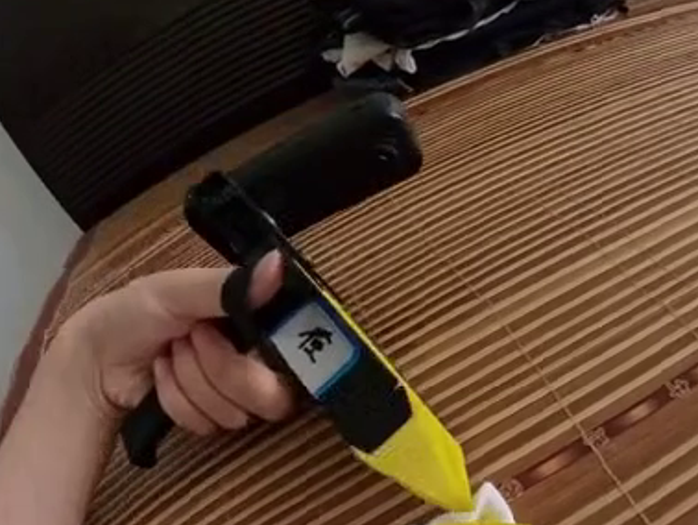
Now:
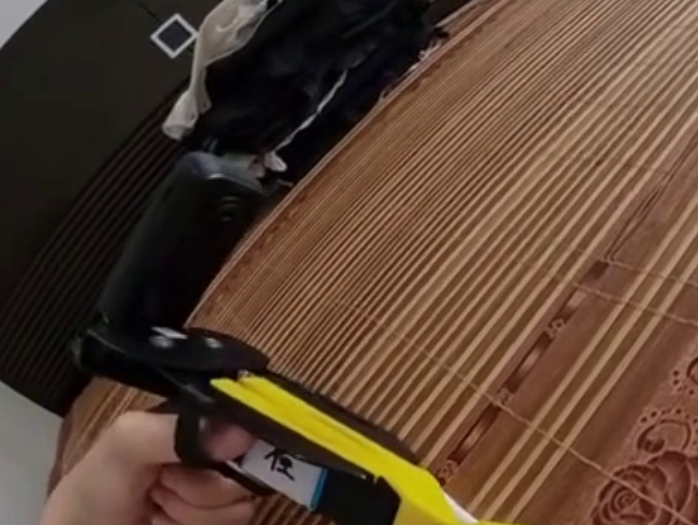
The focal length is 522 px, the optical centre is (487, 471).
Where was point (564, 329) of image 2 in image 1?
[686, 394]
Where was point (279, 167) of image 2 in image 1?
[408, 67]
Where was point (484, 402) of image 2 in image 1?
[574, 434]
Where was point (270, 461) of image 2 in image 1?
moved
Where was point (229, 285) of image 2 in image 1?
hidden
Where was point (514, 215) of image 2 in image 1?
[663, 243]
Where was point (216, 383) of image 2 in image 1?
moved
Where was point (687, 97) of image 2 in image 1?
out of view
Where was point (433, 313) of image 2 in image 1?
[545, 309]
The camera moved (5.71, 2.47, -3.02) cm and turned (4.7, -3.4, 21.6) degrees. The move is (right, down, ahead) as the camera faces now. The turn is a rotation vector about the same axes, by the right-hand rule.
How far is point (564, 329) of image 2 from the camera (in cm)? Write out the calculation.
In image 1: (686, 394)
Lens distortion: too large to triangulate
Estimated depth ≈ 27.3 cm
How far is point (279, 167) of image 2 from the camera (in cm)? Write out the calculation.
In image 1: (408, 67)
Lens distortion: too large to triangulate
Estimated depth ≈ 68.2 cm
